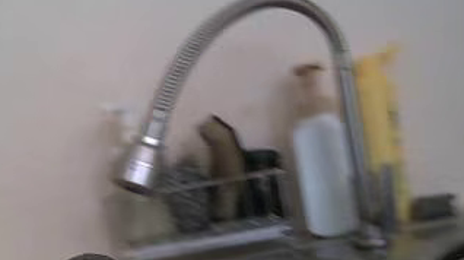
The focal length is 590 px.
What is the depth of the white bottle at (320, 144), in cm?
63.1
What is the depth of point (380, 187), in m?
0.55
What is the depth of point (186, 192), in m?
0.63
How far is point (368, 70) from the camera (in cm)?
64.2
